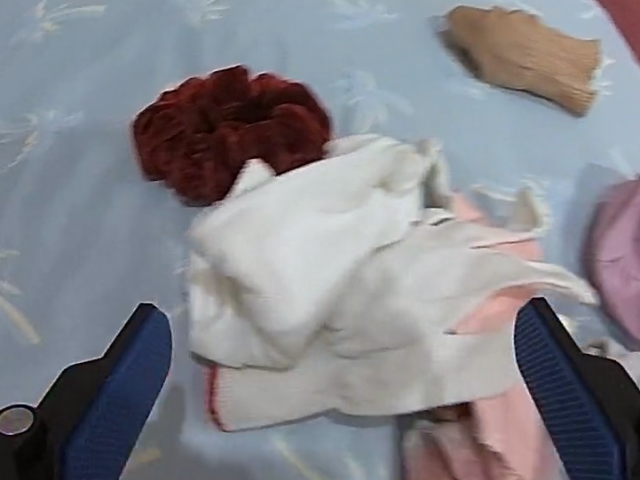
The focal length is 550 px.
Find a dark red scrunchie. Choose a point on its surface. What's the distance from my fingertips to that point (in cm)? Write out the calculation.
Where the fingertips would meet: pixel (343, 304), depth ~ 13.1 cm
Dark red scrunchie: pixel (196, 137), depth ~ 22.3 cm
Forward = object depth - fingertip depth = 22.3 - 13.1 = 9.2 cm
Right of the fingertips ~ -6.1 cm
Down from the fingertips ~ -4.5 cm
Total distance = sqrt(forward**2 + right**2 + down**2) = sqrt(9.2**2 + (-6.1)**2 + (-4.5)**2) = 11.9 cm
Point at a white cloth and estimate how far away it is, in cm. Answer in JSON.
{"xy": [334, 288], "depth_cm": 18.1}
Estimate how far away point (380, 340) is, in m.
0.175
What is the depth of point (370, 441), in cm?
18.2
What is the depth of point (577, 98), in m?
0.297
